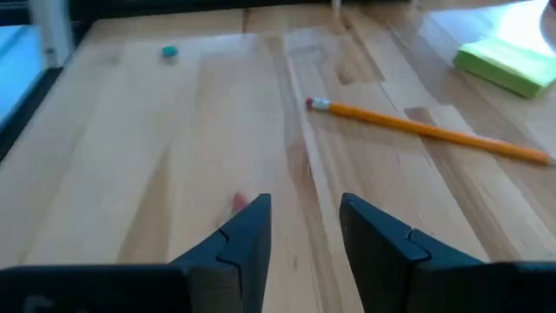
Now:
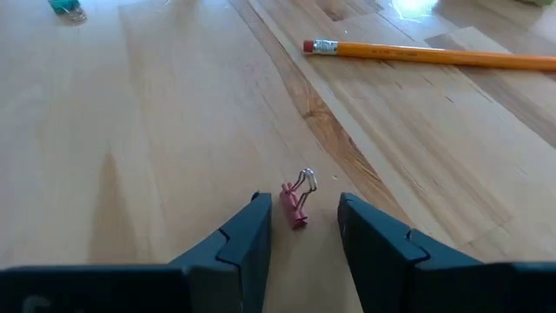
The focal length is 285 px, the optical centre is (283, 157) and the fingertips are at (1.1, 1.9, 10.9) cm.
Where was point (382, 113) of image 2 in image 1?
[343, 158]
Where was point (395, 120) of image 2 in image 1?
[350, 165]
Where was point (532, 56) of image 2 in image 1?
[484, 139]
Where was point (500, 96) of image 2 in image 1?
[441, 163]
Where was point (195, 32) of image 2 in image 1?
[243, 79]
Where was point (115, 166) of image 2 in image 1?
[166, 165]
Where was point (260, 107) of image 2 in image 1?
[262, 138]
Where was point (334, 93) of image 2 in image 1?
[315, 138]
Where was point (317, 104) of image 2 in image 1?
[300, 144]
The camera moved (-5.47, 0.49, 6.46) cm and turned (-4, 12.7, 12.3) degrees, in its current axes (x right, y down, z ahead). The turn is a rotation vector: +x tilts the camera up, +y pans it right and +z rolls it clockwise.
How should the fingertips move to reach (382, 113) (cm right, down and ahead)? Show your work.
Same point in image 1: (343, 158)
Lens distortion: small
With the camera's turn undone = (343, 158) rotated by (4, -12.7, -12.3) degrees = (276, 132)
Shift in x = 276 - 382 = -106 px
Pixels from centre = 276 - 283 = -7 px
Depth = (focal length * move right - pixels from centre * move ahead) / shift = (285 * (-5.47) - (-7) * 6.46) / (-106) = (-1558.95 - (-45.22)) / (-106) = -1513.73 / (-106) = 14.3 cm
Right of the camera = (x - centre x) * depth / focal length = (382 - 283) * 14.3 / 285 = 5.0 cm
Down from the camera = (y - centre y) * depth / focal length = (113 - 157) * 14.3 / 285 = -2.2 cm
From the fingertips = (right, down, depth) - fingertips = (5.0, -2.2, 14.3) - (1.1, 1.9, 10.9) = (3.9, -4.1, 3.4) cm
If I closed now, would that point be between the fingertips? no
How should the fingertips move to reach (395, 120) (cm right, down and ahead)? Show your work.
Same point in image 1: (350, 165)
Lens distortion: small
With the camera's turn undone = (350, 165) rotated by (4, -12.7, -12.3) degrees = (284, 138)
Shift in x = 284 - 395 = -111 px
Pixels from centre = 284 - 283 = 1 px
Depth = (focal length * move right - pixels from centre * move ahead) / shift = (285 * (-5.47) - 1 * 6.46) / (-111) = (-1558.95 - 6.46) / (-111) = -1565.41 / (-111) = 14.1 cm
Right of the camera = (x - centre x) * depth / focal length = (395 - 283) * 14.1 / 285 = 5.5 cm
Down from the camera = (y - centre y) * depth / focal length = (120 - 157) * 14.1 / 285 = -1.8 cm
From the fingertips = (right, down, depth) - fingertips = (5.5, -1.8, 14.1) - (1.1, 1.9, 10.9) = (4.4, -3.7, 3.2) cm
If I closed now, would that point be between the fingertips? no
